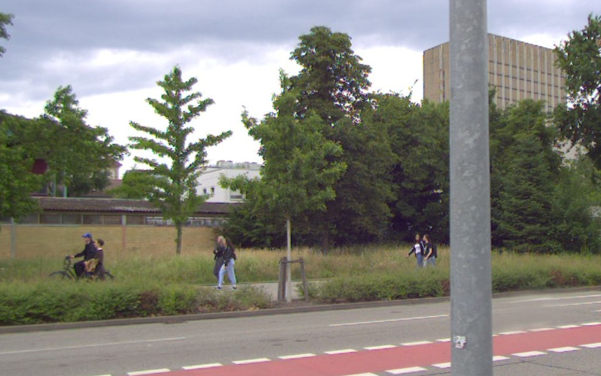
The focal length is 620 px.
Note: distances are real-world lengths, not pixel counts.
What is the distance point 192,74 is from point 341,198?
27.1ft

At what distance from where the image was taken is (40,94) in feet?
77.7

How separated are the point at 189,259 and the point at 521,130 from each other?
90.6 ft

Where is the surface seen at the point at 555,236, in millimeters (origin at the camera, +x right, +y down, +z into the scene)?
(14367, 2573, 33608)

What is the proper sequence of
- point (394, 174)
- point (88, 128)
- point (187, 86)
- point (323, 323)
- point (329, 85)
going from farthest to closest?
point (394, 174) > point (329, 85) > point (187, 86) > point (88, 128) > point (323, 323)

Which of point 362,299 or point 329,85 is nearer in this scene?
point 362,299

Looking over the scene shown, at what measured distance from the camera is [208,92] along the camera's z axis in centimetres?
2531

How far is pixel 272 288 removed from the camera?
63.0 ft

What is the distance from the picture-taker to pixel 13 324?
43.7ft

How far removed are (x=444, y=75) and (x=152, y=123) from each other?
968 inches

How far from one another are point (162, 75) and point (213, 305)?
42.8 feet

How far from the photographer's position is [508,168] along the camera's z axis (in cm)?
3523

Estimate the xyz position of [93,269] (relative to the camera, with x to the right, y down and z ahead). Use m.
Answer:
(-5.61, 2.15, 17.80)

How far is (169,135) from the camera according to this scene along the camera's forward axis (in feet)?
86.5

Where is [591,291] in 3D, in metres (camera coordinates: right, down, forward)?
(8.60, 2.91, 17.45)

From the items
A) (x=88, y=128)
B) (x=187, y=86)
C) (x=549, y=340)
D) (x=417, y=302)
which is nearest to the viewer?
(x=549, y=340)

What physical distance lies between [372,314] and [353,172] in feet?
50.4

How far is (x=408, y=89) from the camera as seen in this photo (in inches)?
1650

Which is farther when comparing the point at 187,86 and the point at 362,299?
the point at 187,86

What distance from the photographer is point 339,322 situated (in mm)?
12256

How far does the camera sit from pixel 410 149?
3859cm

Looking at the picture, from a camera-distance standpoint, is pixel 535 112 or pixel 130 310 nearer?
pixel 130 310

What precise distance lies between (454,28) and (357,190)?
1035 inches
